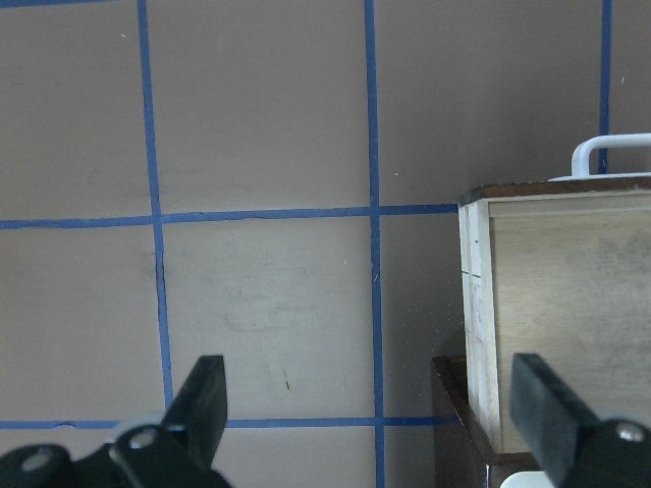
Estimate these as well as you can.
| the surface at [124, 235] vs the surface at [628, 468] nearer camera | surface at [628, 468] |
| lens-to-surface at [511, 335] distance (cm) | 39 |
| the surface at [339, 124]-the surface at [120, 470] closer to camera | surface at [120, 470] |
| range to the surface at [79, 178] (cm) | 52 |
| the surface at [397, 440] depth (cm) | 53 |
